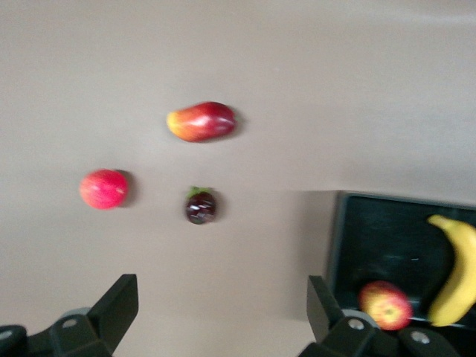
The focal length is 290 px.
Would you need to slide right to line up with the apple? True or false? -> true
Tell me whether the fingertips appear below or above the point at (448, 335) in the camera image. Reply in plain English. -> The fingertips appear above the point at (448, 335) in the camera image.
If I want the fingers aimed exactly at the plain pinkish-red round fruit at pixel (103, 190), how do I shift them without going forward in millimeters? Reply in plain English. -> Shift it 235 mm to the left and 16 mm up.
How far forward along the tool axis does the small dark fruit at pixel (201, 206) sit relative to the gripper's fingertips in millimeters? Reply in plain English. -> Around 339 mm forward.
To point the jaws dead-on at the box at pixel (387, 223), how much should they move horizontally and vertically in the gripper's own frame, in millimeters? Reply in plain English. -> The alignment correction needed for the box at pixel (387, 223) in the tool frame is 270 mm to the right and 42 mm down.
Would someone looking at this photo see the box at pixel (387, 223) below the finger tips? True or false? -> False.
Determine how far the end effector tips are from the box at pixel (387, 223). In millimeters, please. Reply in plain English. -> The fingertips are 437 mm from the box.
